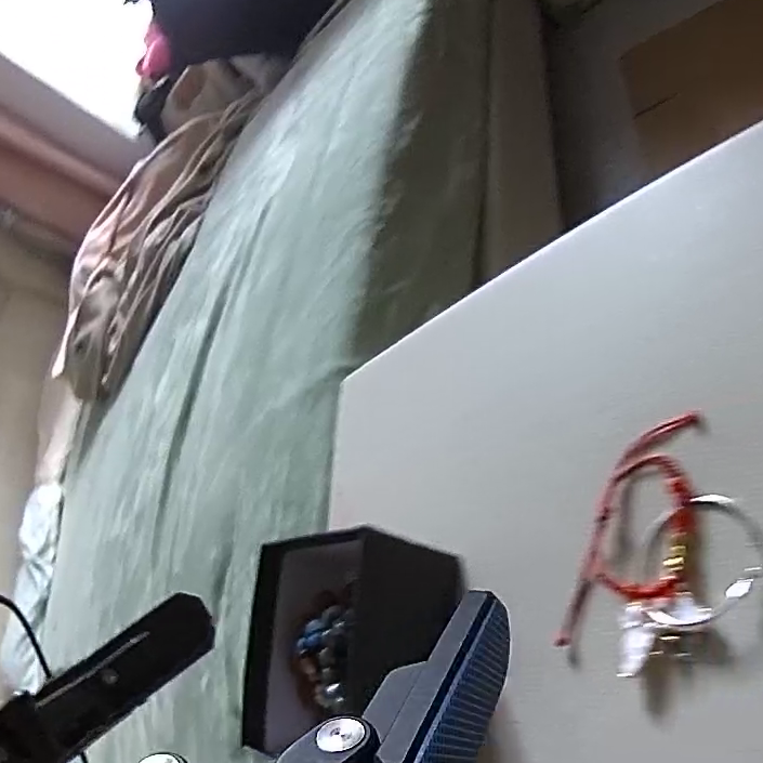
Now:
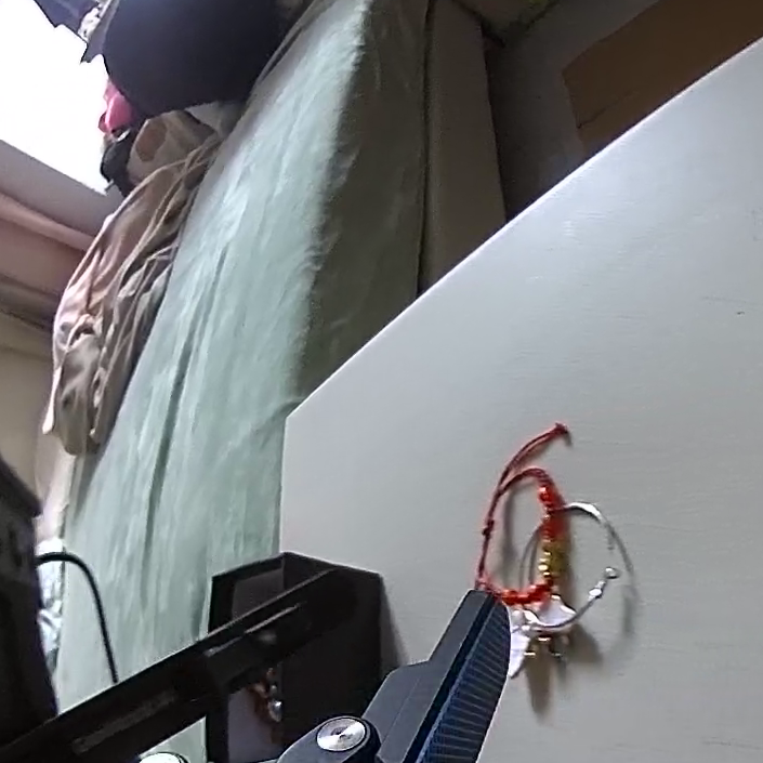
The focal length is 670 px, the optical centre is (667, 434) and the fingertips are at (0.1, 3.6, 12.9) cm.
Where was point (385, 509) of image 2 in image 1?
[465, 485]
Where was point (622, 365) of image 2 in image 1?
out of view
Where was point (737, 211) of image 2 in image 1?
out of view
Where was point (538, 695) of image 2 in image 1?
[655, 697]
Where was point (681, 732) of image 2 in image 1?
out of view
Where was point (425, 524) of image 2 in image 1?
[517, 505]
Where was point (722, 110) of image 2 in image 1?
out of view
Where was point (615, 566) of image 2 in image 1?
[758, 565]
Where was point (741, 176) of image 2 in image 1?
out of view
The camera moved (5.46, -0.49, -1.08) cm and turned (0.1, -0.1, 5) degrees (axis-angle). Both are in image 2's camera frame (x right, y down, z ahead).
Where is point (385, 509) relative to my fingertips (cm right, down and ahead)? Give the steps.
In image 1: (465, 485)
Lens distortion: too large to triangulate
Depth ~ 33.3 cm
Right of the camera ~ -15.0 cm
Down from the camera ~ 4.0 cm
Offset = (right, down, depth) - fingertips = (-15.0, 4.0, 33.3) - (0.1, 3.6, 12.9) = (-15.1, 0.4, 20.4) cm
Between the fingers? no
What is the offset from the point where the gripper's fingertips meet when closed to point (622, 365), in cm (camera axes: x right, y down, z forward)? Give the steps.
In image 1: out of view, so can't triangulate
Depth ~ 26.8 cm
Right of the camera = (x - centre x) * depth / focal length = (622 - 667) * 26.8 / 670 = -1.8 cm
Down from the camera = (y - centre y) * depth / focal length = (365 - 434) * 26.8 / 670 = -2.8 cm
Offset = (right, down, depth) - fingertips = (-1.8, -2.8, 26.8) - (0.1, 3.6, 12.9) = (-1.9, -6.4, 13.9) cm
Between the fingers? no
